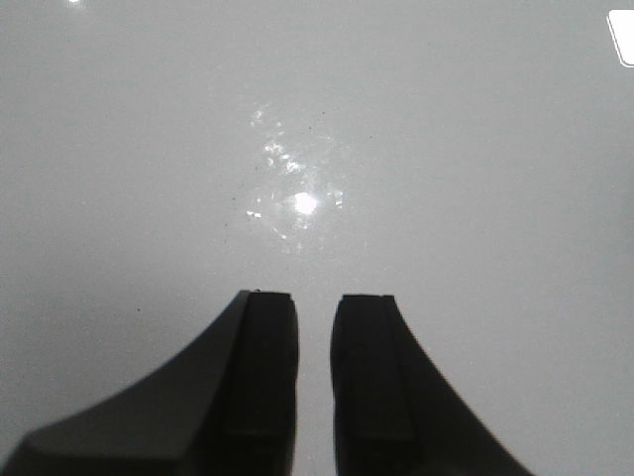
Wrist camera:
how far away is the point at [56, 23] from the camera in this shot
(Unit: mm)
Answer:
Approx. 435 mm
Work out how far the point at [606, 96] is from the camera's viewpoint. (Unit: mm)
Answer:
Approx. 378 mm
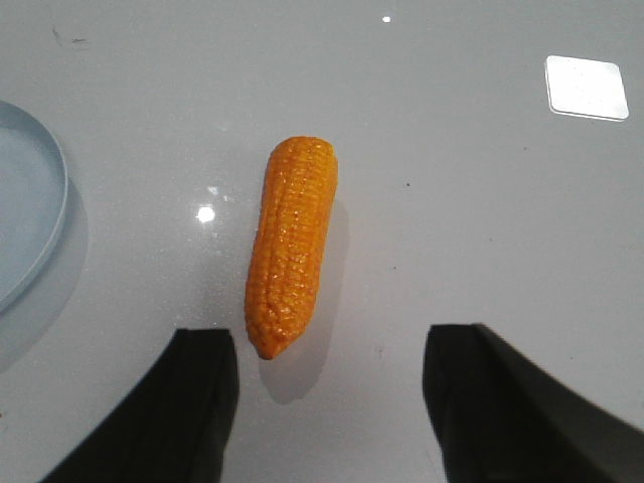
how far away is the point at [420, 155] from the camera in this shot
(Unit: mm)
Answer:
Approx. 351 mm
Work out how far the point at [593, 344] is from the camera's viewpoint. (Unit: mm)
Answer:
Approx. 287 mm
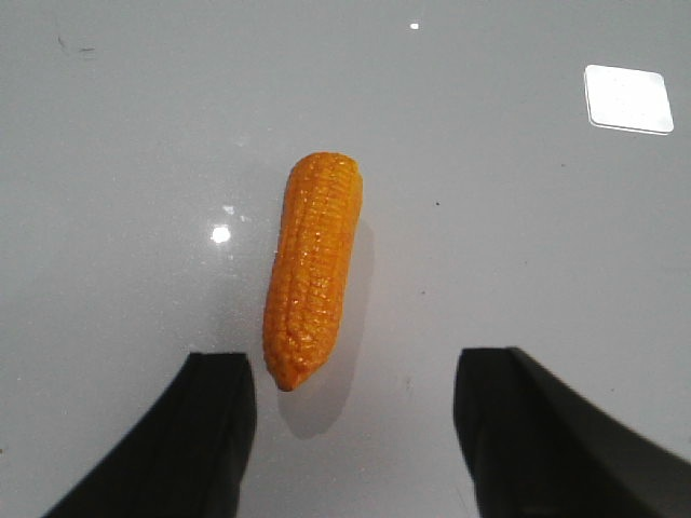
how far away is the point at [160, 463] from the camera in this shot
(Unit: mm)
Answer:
Approx. 75 mm
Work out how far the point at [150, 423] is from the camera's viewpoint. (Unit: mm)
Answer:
Approx. 83 mm
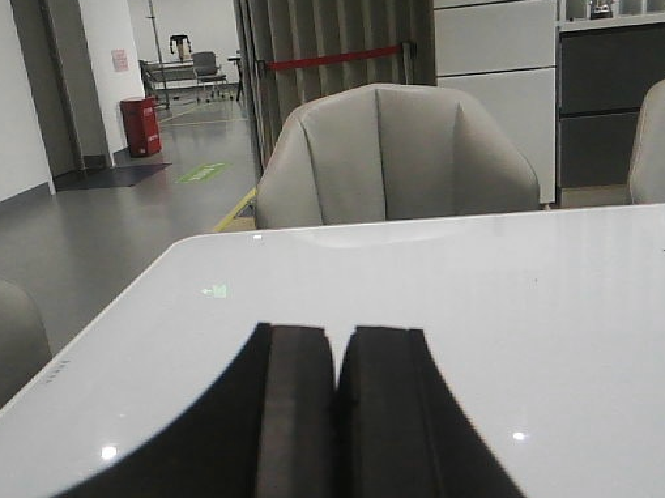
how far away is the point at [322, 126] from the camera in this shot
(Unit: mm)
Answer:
Approx. 1144 mm
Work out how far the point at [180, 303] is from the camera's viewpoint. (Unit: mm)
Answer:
Approx. 708 mm
